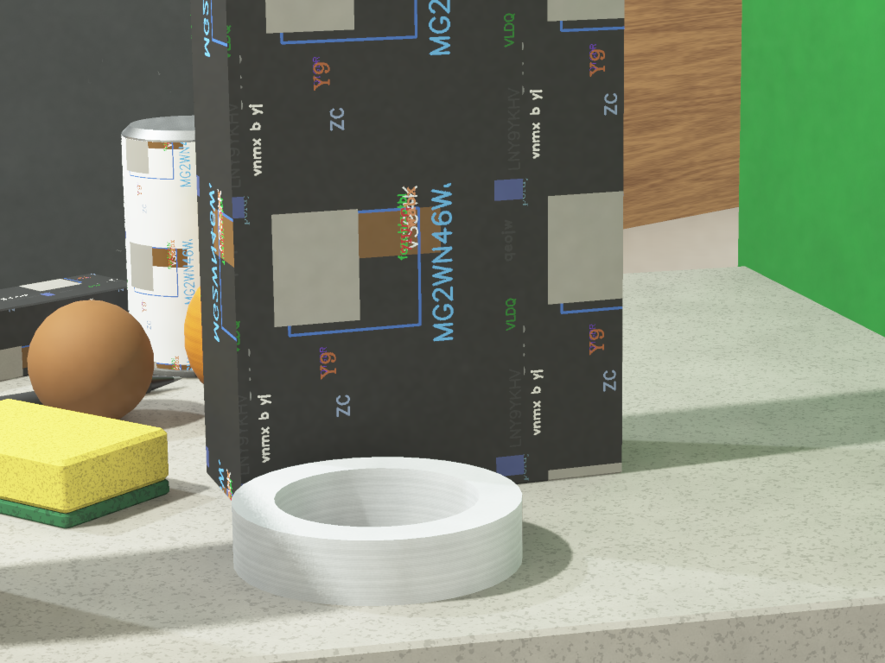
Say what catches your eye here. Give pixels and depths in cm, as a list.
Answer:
- ball [91,360]: 103.6 cm

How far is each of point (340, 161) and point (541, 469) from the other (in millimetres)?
156

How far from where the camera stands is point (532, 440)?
964 mm

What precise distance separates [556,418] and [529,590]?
0.465 feet

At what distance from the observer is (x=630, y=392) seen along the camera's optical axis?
1116mm

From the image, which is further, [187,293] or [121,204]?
[121,204]

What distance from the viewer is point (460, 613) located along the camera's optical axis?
0.813m

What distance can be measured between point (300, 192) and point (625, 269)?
14.039 feet

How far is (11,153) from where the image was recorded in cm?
165.1

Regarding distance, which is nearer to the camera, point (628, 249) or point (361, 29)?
point (361, 29)

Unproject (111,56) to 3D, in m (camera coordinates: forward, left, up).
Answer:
(1.653, 0.233, 0.193)

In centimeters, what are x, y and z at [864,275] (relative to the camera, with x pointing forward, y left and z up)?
(124.4, -22.3, 2.9)

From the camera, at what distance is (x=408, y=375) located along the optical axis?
94.1 centimetres

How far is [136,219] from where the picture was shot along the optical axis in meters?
1.144

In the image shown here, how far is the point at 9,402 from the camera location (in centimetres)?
99.8

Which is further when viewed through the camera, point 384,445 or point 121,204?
point 121,204

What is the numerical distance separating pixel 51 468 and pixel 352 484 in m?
0.117

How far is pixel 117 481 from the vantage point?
933 mm
